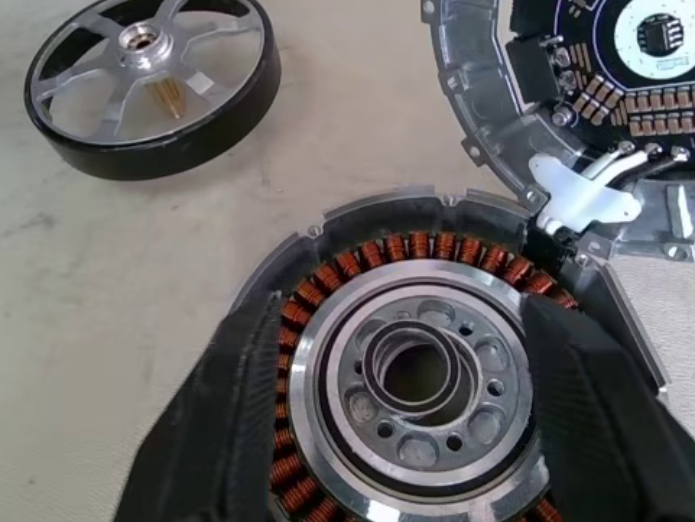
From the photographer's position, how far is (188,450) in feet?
0.209

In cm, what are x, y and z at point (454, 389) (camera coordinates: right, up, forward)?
(2.2, -2.6, 11.8)

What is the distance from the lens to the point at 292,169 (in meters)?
0.182

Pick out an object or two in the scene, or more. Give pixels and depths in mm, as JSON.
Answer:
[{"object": "rotor", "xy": [153, 57], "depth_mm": 174}, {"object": "housing", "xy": [418, 386], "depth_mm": 125}]

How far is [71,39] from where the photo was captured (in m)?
0.191

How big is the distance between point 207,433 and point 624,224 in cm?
9.2

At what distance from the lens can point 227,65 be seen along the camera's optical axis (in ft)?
0.590

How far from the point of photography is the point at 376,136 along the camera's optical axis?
0.185 metres

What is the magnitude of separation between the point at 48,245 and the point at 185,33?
80 mm

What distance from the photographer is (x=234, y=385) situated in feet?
0.236

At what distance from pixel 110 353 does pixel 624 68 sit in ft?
0.461

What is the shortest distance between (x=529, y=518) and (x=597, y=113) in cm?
7.7

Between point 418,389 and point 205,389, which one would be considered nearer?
point 205,389

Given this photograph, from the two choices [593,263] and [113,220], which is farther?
[113,220]

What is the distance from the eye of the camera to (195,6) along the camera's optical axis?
0.633 ft

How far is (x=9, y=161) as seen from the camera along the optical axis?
198mm

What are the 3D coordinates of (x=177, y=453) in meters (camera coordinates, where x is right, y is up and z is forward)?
(-0.019, -0.021, 0.063)

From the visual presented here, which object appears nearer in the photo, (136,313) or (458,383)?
(458,383)
